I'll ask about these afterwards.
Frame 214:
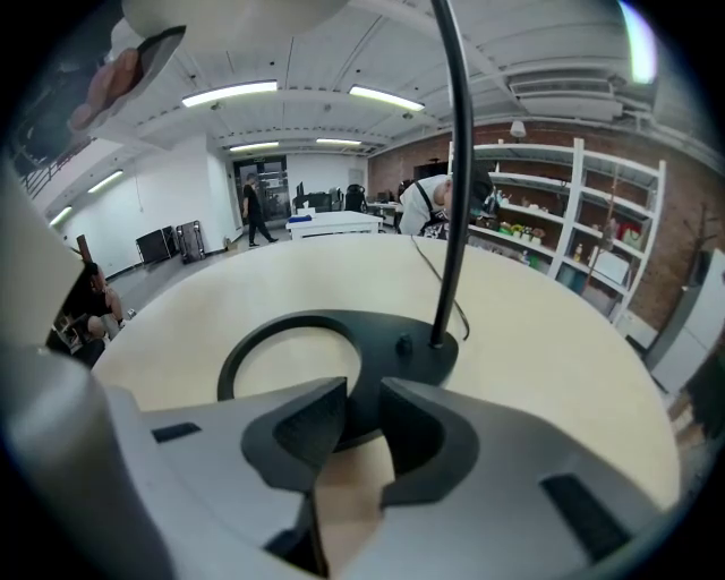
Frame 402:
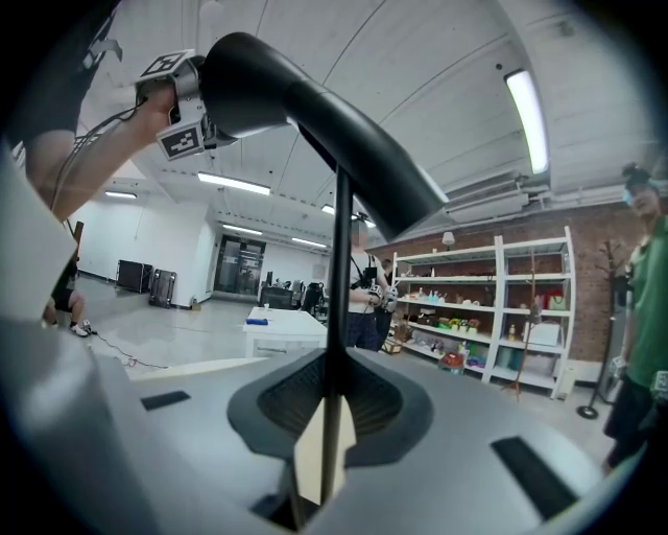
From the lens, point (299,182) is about 2.584 m away.
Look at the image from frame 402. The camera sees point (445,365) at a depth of 1.415 m.
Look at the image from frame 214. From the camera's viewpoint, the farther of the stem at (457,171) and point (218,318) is point (218,318).
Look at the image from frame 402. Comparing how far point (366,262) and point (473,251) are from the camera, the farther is point (473,251).
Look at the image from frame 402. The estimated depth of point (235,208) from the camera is 3.700 m.
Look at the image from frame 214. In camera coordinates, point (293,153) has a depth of 4.545 m.
